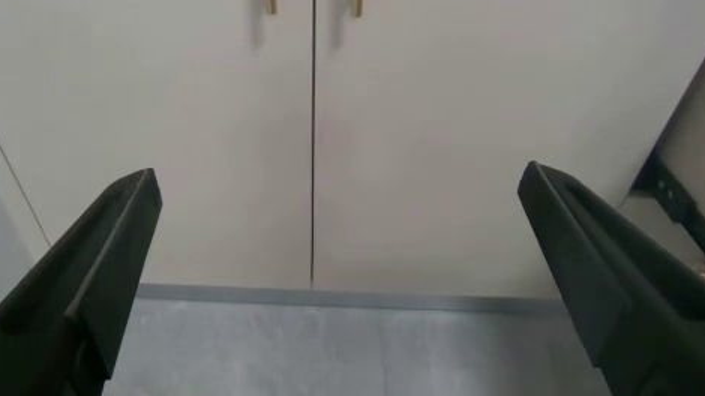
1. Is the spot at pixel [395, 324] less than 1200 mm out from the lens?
yes
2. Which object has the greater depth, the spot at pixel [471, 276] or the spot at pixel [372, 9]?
the spot at pixel [471, 276]
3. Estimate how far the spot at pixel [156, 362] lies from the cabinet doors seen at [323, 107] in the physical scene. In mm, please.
roughly 498 mm
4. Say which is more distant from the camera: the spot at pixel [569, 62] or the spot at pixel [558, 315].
the spot at pixel [558, 315]
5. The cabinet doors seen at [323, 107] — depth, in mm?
roughly 523 mm
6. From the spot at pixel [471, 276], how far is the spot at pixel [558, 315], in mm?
roughly 235 mm
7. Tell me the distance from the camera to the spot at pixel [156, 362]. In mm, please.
roughly 734 mm
